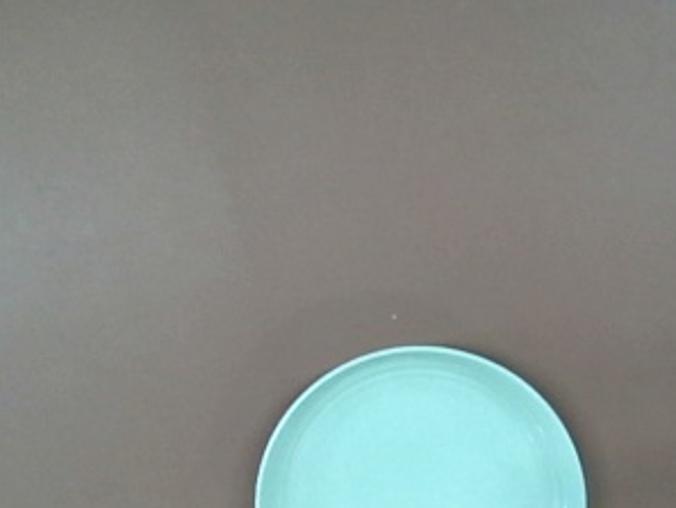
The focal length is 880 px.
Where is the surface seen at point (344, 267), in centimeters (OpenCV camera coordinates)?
(0.5, 0.9, 53.7)

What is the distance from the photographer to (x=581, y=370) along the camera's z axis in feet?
1.73

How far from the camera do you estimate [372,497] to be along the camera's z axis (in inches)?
21.08

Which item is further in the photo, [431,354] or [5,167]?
[5,167]

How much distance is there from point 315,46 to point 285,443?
235 millimetres

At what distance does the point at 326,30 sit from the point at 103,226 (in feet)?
0.58

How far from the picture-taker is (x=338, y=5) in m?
0.54

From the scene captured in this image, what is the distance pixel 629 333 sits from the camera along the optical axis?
1.720 feet

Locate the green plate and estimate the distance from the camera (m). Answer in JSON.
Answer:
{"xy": [422, 504], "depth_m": 0.533}

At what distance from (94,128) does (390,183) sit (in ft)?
0.59

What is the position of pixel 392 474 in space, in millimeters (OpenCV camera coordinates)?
(34, 137, 534)

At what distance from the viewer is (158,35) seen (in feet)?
1.78

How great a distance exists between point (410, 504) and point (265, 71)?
27.6 cm

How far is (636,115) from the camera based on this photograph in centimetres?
52.2

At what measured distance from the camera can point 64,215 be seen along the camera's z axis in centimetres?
55.0

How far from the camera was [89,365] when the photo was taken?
0.55 metres
